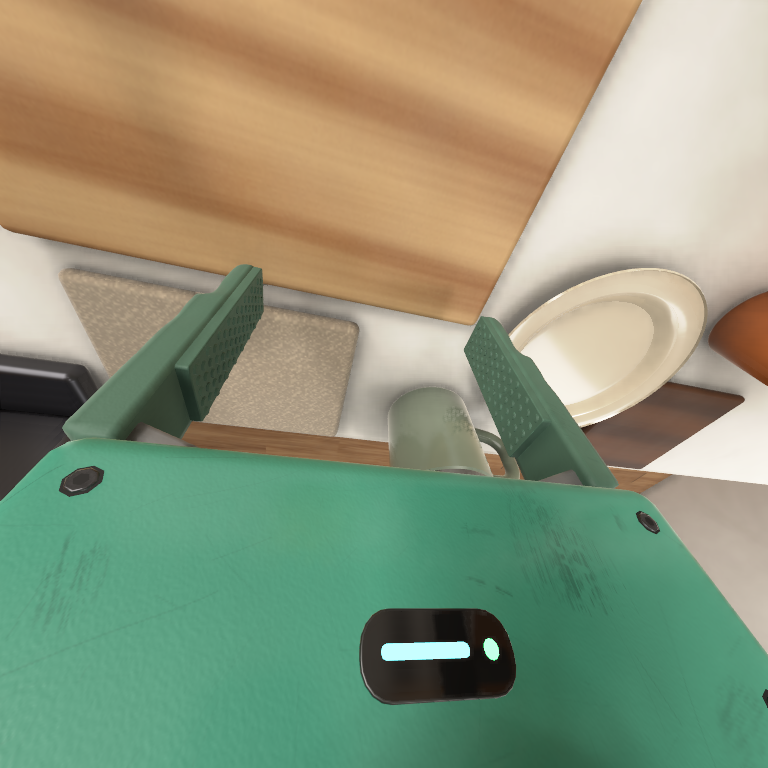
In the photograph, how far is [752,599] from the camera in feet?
4.885

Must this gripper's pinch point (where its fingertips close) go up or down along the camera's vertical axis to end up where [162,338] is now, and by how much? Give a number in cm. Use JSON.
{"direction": "down", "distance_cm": 2.2}

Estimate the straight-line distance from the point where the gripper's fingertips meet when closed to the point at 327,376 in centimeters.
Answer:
8.5

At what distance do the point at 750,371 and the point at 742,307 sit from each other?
0.044m

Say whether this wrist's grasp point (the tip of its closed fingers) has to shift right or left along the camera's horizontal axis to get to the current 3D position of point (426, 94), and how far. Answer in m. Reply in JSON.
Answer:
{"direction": "right", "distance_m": 0.022}

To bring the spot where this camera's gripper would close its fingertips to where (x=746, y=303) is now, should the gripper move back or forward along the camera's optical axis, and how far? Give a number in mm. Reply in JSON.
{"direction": "forward", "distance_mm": 52}

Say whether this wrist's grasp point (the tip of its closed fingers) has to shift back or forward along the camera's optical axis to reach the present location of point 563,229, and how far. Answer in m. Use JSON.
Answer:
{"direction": "forward", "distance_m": 0.020}

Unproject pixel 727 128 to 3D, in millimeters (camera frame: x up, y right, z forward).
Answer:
(121, 162, 135)

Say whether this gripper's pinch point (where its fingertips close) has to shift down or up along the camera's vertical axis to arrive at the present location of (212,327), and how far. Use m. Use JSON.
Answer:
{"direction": "down", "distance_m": 0.017}

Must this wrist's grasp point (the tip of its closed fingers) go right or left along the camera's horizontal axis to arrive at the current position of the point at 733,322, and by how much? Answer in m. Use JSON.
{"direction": "right", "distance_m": 0.245}

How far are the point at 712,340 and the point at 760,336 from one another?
2.8 centimetres

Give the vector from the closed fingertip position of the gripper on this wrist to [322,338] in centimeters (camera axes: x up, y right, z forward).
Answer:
(-0.4, -3.6, 4.8)

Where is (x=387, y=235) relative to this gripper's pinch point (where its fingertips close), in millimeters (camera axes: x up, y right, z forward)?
(43, 6, 9)

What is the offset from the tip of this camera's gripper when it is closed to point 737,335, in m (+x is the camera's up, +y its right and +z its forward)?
(-0.002, 0.245, 0.053)

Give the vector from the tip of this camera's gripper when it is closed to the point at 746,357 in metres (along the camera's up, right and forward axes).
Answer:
(-0.017, 0.247, 0.050)

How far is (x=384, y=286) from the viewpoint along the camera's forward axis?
0.169 meters

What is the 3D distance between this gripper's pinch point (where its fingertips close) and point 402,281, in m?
0.039

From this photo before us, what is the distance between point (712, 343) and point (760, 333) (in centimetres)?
2.9

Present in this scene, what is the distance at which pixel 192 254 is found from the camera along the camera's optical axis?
152mm

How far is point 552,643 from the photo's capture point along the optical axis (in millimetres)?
37
